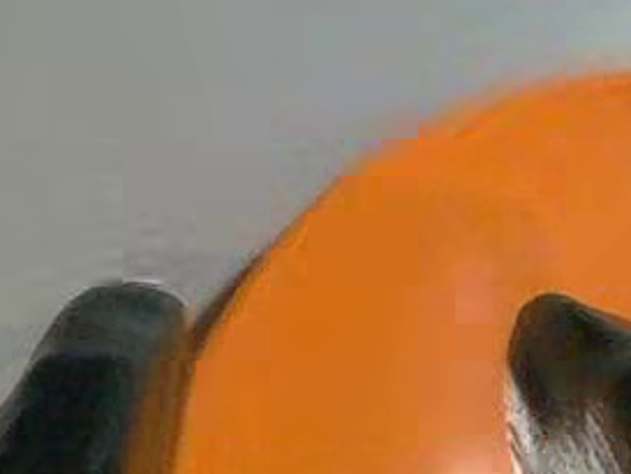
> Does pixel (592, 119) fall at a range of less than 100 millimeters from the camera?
No
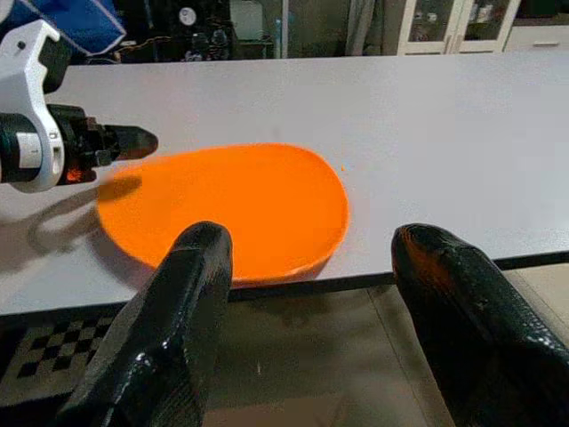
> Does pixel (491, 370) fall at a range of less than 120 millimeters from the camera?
Yes
